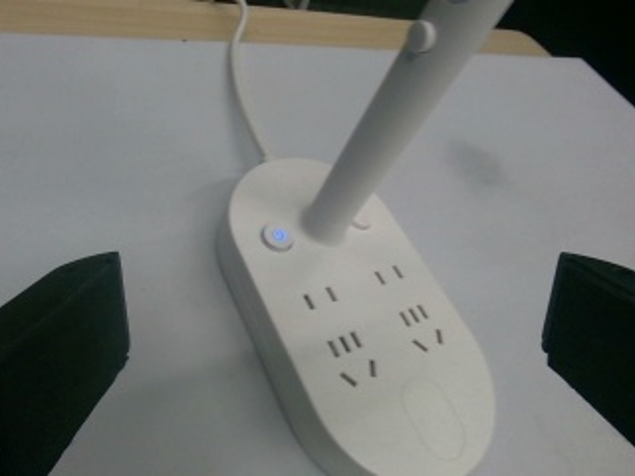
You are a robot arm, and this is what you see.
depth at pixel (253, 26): 38 centimeters.
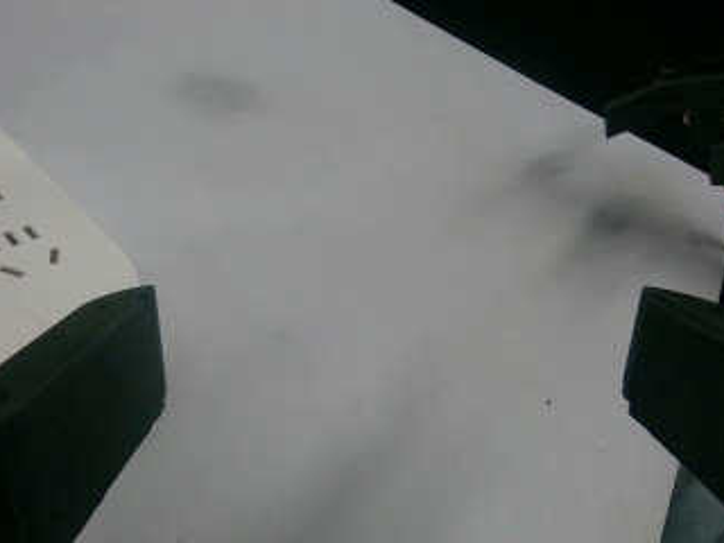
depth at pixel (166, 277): 21 centimeters.
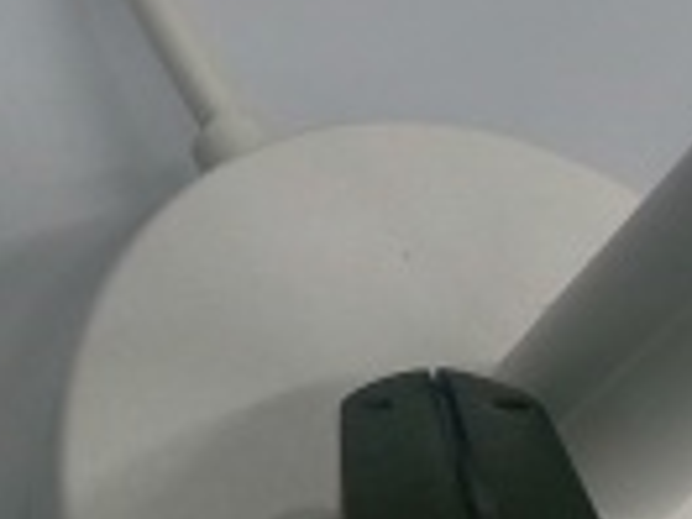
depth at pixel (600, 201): 15 centimeters.
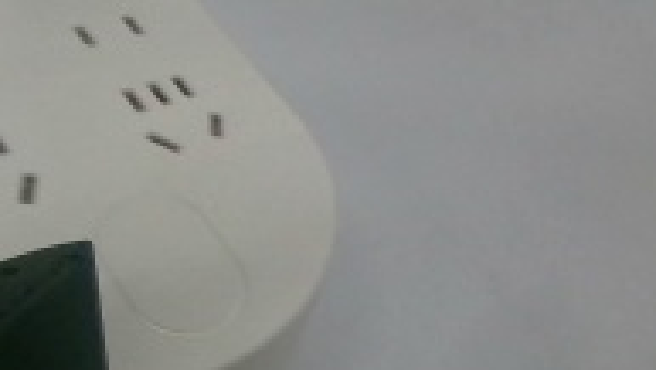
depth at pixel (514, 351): 20 centimeters.
